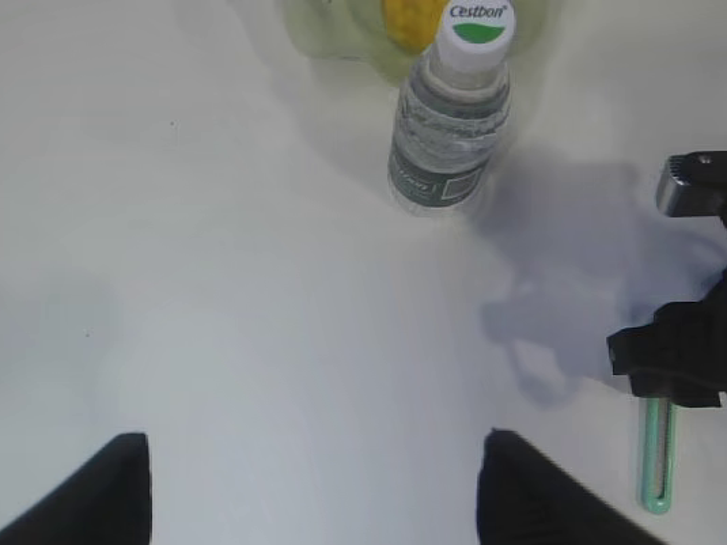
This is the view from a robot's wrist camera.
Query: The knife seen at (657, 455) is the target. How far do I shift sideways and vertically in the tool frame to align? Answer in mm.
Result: Move 213 mm right and 161 mm down.
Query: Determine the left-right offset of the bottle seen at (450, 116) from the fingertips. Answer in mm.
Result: Roughly 70 mm right.
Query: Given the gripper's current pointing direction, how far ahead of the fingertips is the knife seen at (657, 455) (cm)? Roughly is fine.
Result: 25 cm more.
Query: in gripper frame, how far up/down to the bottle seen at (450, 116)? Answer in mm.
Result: Move 41 mm up.
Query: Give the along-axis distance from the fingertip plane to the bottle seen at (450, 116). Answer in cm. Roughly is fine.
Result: Something like 24 cm.
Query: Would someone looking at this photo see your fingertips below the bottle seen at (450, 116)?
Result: Yes.
